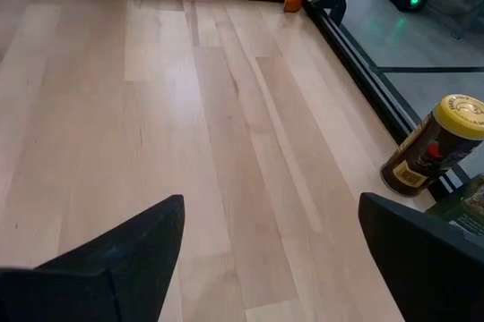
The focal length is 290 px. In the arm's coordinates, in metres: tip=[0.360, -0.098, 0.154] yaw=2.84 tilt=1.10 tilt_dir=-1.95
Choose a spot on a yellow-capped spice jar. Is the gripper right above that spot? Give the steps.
Yellow-capped spice jar: pixel (459, 124)
Going straight down, the gripper lands at: (221, 316)
Gap right in the picture ≈ 0.187 m
Gap up in the picture ≈ 0.130 m
Picture right, in the arm's axes = (cos(yaw), sin(yaw)) = (cos(2.84), sin(2.84)) = (-0.955, 0.297)
Picture up, in the arm's axes = (-sin(yaw), cos(yaw)) = (-0.297, -0.955)
Move = gap right × picture right + gap up × picture up = 0.187 × (-0.955, 0.297) + 0.130 × (-0.297, -0.955) = (-0.217, -0.069) m
Target = tip + move = (0.360, -0.098) + (-0.217, -0.069) = (0.143, -0.167) m
Distance to move = √((-0.217)² + (-0.069)²) = 0.228 m
Lined up (within 0.02 m)? 0.228 ≥ 0.02, so no
